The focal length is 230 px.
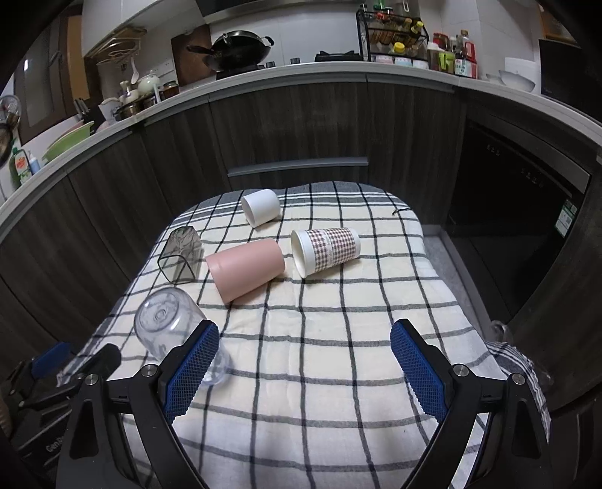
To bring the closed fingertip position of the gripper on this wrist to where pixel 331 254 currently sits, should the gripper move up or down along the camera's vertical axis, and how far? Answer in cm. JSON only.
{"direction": "up", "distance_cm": 4.2}

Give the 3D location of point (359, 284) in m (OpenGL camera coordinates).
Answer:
(0.079, -0.038, -0.328)

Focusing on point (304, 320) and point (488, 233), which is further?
point (488, 233)

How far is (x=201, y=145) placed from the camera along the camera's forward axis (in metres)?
0.797

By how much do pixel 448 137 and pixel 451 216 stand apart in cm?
36.4

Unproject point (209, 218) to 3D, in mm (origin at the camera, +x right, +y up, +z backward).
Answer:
(-228, 96, -514)

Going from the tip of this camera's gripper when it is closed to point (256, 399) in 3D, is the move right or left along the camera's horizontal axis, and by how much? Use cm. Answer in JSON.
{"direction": "left", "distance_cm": 5.5}

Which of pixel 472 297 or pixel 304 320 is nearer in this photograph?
pixel 304 320

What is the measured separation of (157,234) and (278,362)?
3.225 feet

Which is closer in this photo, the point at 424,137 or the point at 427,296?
the point at 427,296

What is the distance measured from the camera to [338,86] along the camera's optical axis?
63.2cm

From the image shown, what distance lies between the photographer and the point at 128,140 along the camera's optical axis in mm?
666

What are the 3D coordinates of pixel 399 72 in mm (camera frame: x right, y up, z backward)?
(321, 632, -549)

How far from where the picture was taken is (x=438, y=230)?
1025 mm

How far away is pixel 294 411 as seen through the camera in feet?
0.680

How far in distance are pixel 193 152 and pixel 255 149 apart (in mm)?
273

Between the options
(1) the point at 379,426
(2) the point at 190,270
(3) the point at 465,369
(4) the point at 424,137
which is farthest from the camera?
(4) the point at 424,137

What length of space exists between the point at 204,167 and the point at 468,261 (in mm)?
1169

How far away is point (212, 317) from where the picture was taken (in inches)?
12.17

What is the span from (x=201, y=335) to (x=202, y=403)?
197 millimetres

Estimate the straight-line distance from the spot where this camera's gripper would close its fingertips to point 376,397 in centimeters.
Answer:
15.6

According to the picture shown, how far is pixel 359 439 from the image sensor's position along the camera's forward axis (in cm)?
17.4

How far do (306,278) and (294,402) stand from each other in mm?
184

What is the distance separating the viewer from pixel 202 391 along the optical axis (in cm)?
22.5

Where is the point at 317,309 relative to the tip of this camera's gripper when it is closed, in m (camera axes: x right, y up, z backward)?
(0.016, -0.031, -0.176)

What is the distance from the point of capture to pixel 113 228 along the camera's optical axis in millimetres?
652

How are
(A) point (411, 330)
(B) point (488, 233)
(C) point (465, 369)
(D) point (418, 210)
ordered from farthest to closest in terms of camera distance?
(D) point (418, 210) > (B) point (488, 233) > (A) point (411, 330) > (C) point (465, 369)
